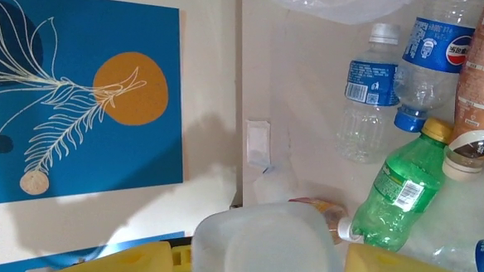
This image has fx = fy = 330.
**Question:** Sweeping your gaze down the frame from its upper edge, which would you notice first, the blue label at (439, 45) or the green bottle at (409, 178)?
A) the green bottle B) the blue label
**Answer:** B

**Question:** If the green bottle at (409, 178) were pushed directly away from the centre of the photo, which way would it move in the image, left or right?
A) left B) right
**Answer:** B

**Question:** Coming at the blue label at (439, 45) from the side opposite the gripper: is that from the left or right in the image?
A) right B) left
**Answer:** A

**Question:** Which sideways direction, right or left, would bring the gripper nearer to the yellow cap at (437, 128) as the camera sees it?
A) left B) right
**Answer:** B

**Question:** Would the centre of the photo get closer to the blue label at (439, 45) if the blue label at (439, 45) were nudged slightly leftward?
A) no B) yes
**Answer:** B

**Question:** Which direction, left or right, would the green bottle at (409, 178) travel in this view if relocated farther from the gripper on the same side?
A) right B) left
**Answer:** A

